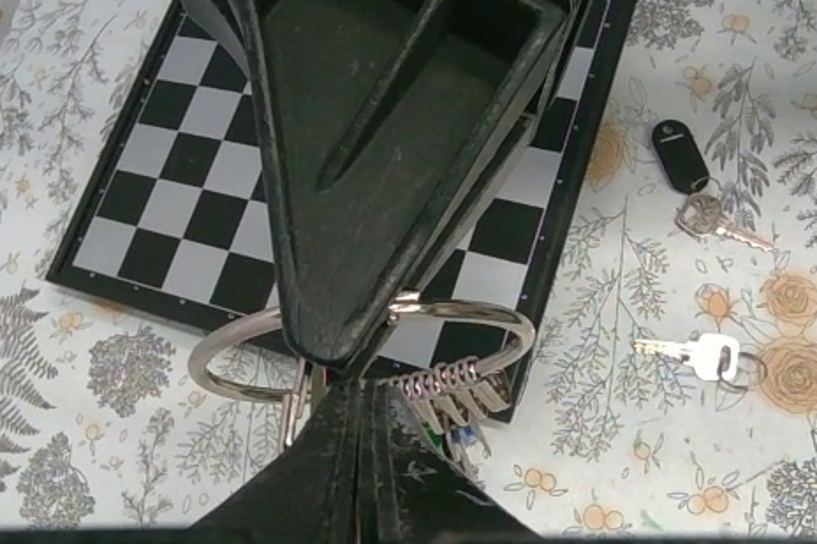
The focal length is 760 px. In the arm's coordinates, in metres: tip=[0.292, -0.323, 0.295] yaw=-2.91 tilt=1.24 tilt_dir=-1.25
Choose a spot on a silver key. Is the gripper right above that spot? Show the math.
Silver key: at (712, 352)
Where the gripper would land: (371, 402)
Error right in the image: about 0.114 m
Error up in the image: about 0.084 m
Image right, in the arm's axes = (cos(yaw), sin(yaw)) = (cos(-2.91), sin(-2.91)) = (-0.973, -0.230)
Image up, in the arm's axes = (-sin(yaw), cos(yaw)) = (0.230, -0.973)
Move = error right * image right + error up * image up = 0.114 * (-0.973, -0.230) + 0.084 * (0.230, -0.973) = (-0.092, -0.108) m
New position = tip + move = (0.292, -0.323) + (-0.092, -0.108) = (0.200, -0.431) m
Distance to move = sqrt((-0.092)^2 + (-0.108)^2) = 0.142 m
Lined up (within 0.02 m)? 0.142 >= 0.02, so no
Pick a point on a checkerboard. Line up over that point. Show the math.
Checkerboard: at (162, 250)
Where the gripper would land: (371, 402)
Error right in the image: about -0.206 m
Error up in the image: about 0.167 m
Image right, in the arm's axes = (cos(yaw), sin(yaw)) = (cos(-2.91), sin(-2.91)) = (-0.973, -0.230)
Image up, in the arm's axes = (-sin(yaw), cos(yaw)) = (0.230, -0.973)
Move = error right * image right + error up * image up = -0.206 * (-0.973, -0.230) + 0.167 * (0.230, -0.973) = (0.239, -0.115) m
New position = tip + move = (0.292, -0.323) + (0.239, -0.115) = (0.531, -0.438) m
Distance to move = sqrt(0.239^2 + (-0.115)^2) = 0.265 m
Already lined up (within 0.02 m)? 0.265 >= 0.02, so no
